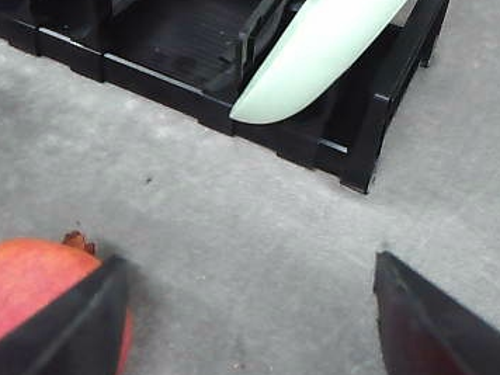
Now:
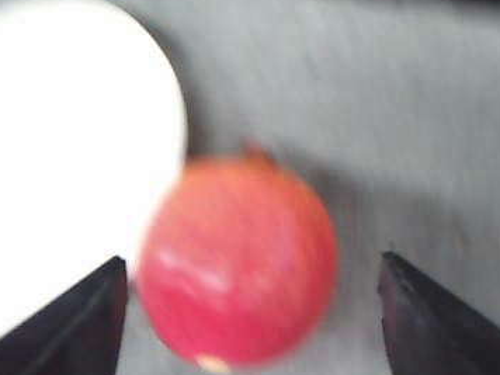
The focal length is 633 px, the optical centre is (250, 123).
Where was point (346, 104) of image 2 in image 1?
[170, 220]
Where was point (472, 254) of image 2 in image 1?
[246, 373]
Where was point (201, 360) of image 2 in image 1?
out of view
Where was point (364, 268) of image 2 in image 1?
[150, 372]
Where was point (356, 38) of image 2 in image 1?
[192, 166]
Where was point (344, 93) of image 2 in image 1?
[171, 210]
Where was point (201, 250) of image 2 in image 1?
[5, 319]
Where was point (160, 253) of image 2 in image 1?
out of view
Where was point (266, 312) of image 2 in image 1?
out of view
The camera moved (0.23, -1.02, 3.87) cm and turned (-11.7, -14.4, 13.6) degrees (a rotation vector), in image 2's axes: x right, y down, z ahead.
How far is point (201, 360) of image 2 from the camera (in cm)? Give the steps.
In image 1: out of view, so can't triangulate
Estimated depth: about 21.7 cm
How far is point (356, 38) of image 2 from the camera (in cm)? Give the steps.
In image 1: (192, 166)
Lens distortion: small
Corrected for the turn = (192, 166) rotated by (11.7, 14.4, -13.6) degrees = (348, 30)
Shift in x = 348 - 356 = -8 px, too small to triangulate
Estimated depth: about 31.1 cm
